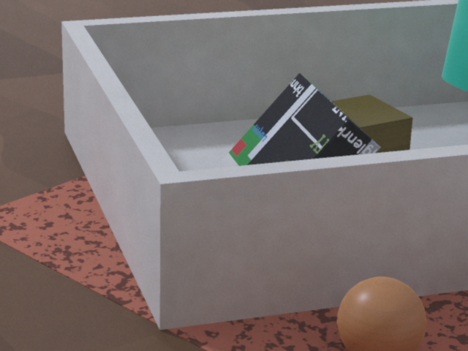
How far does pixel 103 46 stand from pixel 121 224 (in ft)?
0.565

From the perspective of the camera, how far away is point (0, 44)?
3.217ft

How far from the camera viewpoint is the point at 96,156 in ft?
2.309

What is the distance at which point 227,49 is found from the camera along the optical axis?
2.655 feet

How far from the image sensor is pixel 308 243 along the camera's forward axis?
58.9cm

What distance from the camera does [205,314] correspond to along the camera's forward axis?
588mm

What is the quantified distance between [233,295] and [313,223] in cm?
5.1

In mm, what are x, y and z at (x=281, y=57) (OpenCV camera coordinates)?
(31, -78, 823)

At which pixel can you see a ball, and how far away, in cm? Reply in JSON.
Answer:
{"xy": [382, 316], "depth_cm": 53.8}

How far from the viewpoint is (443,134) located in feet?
2.682

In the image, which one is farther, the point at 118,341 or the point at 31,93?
the point at 31,93

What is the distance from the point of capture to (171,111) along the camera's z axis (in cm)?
81.5

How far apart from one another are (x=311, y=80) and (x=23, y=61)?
0.788 ft

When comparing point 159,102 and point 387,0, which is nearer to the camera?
point 159,102

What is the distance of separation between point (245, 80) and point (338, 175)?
254 millimetres

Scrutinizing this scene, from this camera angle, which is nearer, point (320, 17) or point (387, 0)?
point (320, 17)

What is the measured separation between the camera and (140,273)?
61.5cm

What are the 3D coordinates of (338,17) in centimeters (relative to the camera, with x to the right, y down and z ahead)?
(6.9, -10.5, 82.4)
